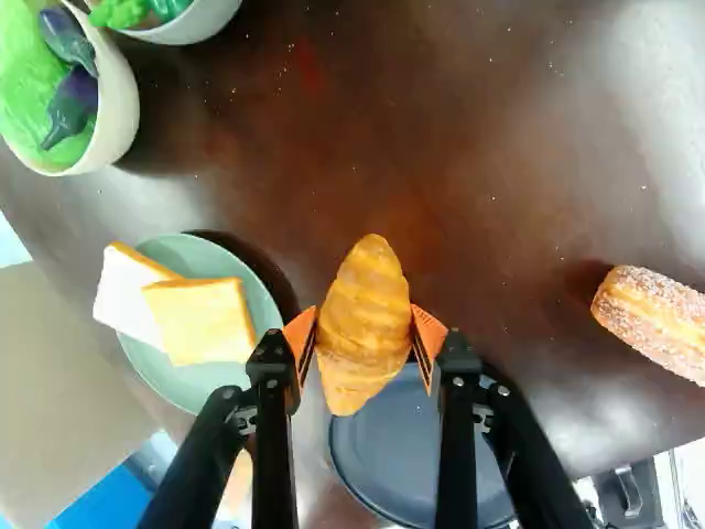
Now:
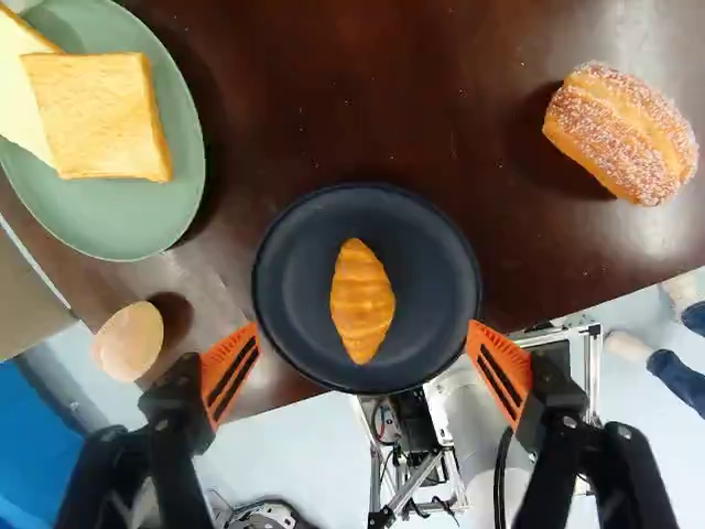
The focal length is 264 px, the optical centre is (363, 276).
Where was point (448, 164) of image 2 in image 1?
[501, 339]
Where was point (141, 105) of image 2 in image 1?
[237, 314]
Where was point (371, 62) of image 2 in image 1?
[420, 266]
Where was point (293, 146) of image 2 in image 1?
hidden
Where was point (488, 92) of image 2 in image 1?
[531, 281]
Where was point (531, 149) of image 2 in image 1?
[582, 323]
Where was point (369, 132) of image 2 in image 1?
hidden
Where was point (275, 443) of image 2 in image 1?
hidden
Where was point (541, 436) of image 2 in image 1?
on the gripper
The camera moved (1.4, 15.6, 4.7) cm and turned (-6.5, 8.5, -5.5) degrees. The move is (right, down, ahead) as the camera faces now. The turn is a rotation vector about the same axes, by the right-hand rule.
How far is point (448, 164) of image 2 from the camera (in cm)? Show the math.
Same point in image 1: (501, 339)
Lens distortion: small
Without the rotation = (501, 339) rotated by (6.5, -8.5, 5.5) degrees = (447, 315)
Shift in y = 315 - 164 = 151 px
Pixels from centre = 315 - 276 = 39 px
Depth = (focal length * move down - pixels from centre * move ahead) / shift = (264 * 15.6 - 39 * 4.7) / 151 = (4118.4 - 183.3) / 151 = 3935.1 / 151 = 26.1 cm
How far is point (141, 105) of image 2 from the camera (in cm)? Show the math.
Same point in image 1: (237, 314)
Lens distortion: too large to triangulate
Depth by eye: about 24.0 cm
